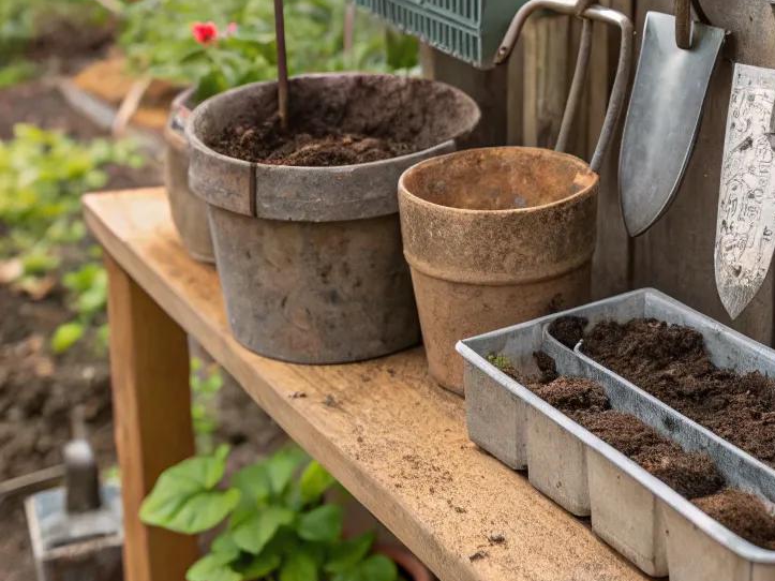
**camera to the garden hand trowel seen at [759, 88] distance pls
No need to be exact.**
55 in.

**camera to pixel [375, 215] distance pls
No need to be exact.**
58 in.

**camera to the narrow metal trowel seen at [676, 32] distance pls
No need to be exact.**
56 in.

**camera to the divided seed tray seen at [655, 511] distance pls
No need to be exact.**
48 in.

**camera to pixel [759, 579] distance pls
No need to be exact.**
45 in.

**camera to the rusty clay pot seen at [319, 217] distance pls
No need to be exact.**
57 in.

